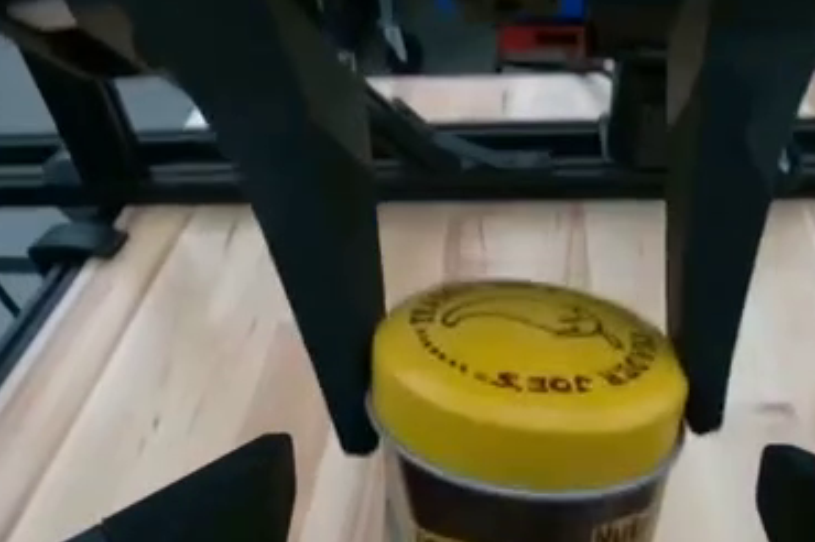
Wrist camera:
What is the full left/right, up/down, forward/back move of the jaws toward the yellow lid at pixel (527, 375) (inches)?
left 0.1 inches, up 0.7 inches and back 0.2 inches
